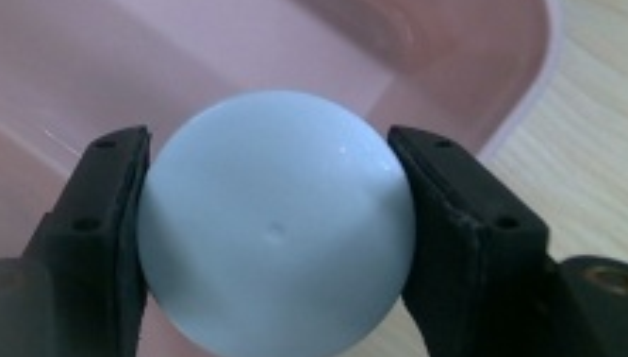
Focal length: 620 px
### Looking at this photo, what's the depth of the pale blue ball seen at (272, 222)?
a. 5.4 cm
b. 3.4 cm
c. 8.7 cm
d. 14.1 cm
c. 8.7 cm

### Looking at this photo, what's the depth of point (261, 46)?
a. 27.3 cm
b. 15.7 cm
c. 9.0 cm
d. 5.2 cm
a. 27.3 cm

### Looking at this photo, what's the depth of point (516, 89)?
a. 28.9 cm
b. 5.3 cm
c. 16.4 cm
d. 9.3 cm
c. 16.4 cm

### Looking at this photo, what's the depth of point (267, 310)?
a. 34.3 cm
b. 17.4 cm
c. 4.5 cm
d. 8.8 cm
d. 8.8 cm

